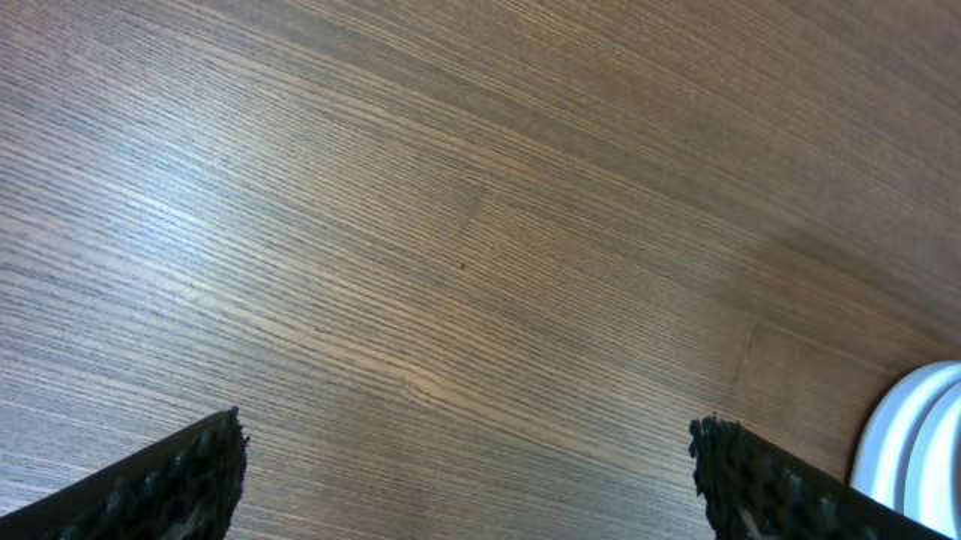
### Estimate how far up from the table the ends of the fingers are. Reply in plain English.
The drop is 0.120 metres.

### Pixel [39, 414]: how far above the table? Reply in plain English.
It's 0.000 metres up.

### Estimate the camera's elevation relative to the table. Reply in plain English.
It's 0.215 metres up.

